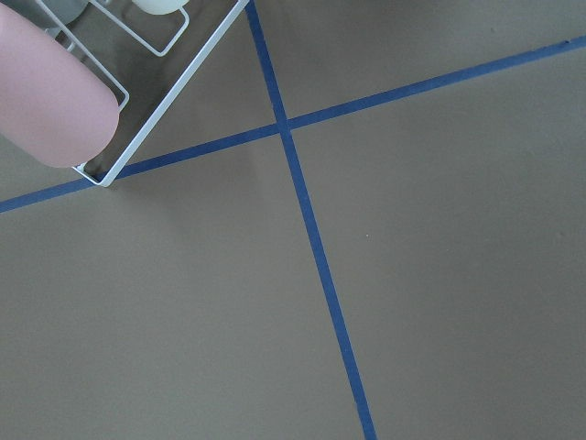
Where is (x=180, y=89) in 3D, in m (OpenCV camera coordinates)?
(-0.112, -0.132, 0.424)

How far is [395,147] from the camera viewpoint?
41.1cm

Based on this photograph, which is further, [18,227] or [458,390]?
[18,227]

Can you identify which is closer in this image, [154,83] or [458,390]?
[458,390]

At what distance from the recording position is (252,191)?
41.7 cm

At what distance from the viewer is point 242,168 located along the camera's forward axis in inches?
16.48

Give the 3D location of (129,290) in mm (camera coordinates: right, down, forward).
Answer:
(-160, 66, 417)

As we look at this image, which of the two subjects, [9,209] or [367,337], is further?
[9,209]

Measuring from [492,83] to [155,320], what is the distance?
0.398m

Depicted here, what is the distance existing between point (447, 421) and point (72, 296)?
378mm

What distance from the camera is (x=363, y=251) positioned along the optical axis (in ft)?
1.335

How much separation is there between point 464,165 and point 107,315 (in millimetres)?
375

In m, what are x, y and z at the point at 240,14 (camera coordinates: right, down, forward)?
(-0.053, -0.208, 0.425)

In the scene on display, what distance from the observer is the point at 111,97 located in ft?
1.166

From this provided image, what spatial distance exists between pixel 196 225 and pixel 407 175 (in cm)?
21.1

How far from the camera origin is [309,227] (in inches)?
16.20

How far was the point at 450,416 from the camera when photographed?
1.294 ft

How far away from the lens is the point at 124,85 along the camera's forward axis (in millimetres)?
428

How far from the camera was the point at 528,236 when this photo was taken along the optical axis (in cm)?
40.0

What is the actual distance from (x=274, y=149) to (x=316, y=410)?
252 mm

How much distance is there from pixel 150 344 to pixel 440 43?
0.406 m
